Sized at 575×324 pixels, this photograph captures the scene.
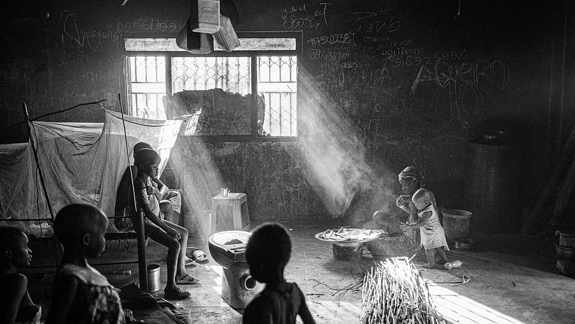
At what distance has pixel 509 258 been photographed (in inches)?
266

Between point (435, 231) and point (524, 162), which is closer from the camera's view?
point (435, 231)

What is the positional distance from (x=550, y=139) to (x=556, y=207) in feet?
4.96

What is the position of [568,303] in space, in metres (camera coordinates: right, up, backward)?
(3.00, -1.51, -5.09)

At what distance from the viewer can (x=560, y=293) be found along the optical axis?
17.7ft

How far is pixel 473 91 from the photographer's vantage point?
8656 millimetres

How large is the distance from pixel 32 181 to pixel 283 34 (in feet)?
15.4

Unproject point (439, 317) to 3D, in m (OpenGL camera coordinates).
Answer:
(1.27, -1.30, -3.99)

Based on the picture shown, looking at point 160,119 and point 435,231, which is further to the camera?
point 160,119

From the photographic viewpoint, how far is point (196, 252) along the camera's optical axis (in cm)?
672

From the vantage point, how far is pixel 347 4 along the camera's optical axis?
848 centimetres

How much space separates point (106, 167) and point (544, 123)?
7.53m

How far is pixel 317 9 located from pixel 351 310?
18.1ft

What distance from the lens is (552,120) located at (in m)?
8.59

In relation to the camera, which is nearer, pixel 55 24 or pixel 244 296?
pixel 244 296

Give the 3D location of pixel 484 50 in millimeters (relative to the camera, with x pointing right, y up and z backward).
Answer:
(3543, 1998, -8586)

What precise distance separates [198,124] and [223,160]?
0.80 meters

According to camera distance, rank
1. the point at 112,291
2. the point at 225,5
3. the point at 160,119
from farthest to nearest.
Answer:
1. the point at 160,119
2. the point at 225,5
3. the point at 112,291

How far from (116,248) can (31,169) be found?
1.63m

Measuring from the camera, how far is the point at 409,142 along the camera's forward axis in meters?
8.79

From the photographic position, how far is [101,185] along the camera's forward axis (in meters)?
6.53

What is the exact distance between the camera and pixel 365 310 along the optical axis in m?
4.23

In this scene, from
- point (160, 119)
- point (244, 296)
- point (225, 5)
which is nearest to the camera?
point (244, 296)
